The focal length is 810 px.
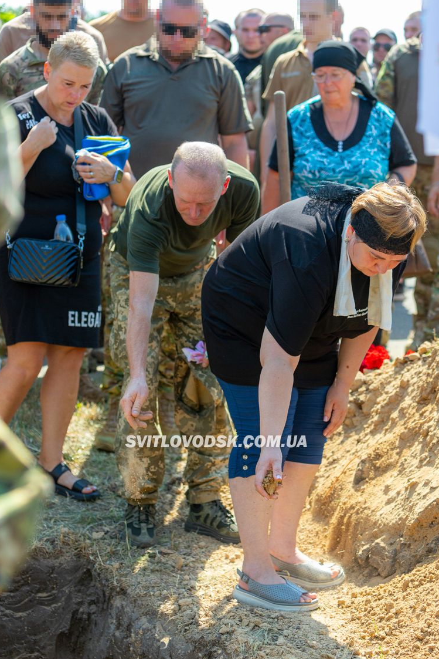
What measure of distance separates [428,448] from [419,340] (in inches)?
87.9

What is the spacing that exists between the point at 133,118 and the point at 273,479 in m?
2.62

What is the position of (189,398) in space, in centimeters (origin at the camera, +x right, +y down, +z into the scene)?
(-15, 34, 397)

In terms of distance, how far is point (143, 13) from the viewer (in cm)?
548

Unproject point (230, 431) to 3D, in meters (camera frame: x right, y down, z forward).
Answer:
(0.05, 0.51, 4.04)

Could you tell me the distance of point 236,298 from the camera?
3.21 meters

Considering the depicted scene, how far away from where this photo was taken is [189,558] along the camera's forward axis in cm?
377

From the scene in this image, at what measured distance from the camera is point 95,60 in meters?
3.65

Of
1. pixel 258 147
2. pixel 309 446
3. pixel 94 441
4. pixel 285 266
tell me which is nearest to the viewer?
pixel 285 266

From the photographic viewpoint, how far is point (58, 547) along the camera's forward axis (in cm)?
387

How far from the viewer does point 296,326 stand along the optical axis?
9.22 feet

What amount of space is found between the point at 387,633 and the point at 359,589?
361mm

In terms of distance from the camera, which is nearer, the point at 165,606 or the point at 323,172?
the point at 165,606

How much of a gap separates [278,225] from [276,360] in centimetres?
51

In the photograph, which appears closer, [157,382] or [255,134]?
[157,382]

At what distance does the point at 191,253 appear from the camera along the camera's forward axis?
148 inches

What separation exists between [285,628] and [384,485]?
0.92 meters

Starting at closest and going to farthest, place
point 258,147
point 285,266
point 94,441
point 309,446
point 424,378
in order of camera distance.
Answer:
point 285,266
point 309,446
point 424,378
point 94,441
point 258,147

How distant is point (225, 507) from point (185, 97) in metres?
2.30

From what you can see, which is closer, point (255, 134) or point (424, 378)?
point (424, 378)

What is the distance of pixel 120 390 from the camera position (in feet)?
15.2

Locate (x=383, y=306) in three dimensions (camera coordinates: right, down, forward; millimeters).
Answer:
(614, -88, 3027)

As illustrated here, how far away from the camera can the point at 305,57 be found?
5224mm
